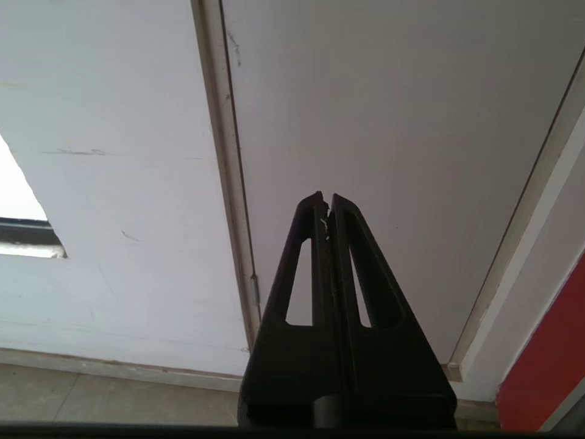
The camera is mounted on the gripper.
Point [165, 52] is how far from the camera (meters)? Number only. 0.588
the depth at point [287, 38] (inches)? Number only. 22.9
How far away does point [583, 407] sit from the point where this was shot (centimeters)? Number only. 69.9
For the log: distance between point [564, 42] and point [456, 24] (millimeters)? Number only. 149
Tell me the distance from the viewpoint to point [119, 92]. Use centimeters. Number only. 63.8
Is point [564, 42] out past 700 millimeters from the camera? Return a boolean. false
